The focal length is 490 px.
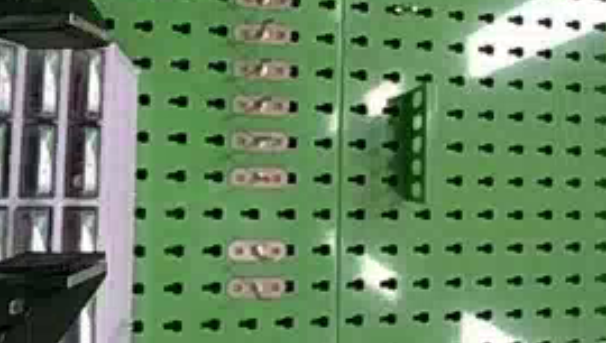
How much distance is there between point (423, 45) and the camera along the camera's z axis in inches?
31.89

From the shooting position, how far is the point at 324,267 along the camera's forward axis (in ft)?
2.509

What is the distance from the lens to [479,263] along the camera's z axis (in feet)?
2.631

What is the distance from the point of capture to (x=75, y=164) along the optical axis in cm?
55.3

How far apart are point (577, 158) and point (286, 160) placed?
0.509m

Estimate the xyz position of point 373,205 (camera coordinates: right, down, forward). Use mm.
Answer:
(113, 53, 776)

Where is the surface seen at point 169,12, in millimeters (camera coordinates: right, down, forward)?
(-203, -244, 733)

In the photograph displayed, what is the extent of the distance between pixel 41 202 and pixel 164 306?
0.266m

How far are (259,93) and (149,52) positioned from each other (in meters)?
0.175

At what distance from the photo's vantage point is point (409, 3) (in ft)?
2.578

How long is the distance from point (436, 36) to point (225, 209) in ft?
1.457

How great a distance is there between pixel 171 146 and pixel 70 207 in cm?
20.8

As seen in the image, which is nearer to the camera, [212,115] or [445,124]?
[212,115]

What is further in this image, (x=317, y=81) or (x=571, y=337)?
(x=571, y=337)

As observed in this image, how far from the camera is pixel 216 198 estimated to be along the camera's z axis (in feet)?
2.431

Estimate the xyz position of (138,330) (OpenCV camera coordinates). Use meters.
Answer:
(-0.245, 0.237, 0.736)

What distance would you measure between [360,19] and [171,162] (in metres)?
0.375

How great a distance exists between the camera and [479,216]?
0.806m

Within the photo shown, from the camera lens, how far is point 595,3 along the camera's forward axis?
2.735 ft

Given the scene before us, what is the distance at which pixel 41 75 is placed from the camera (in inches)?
21.36
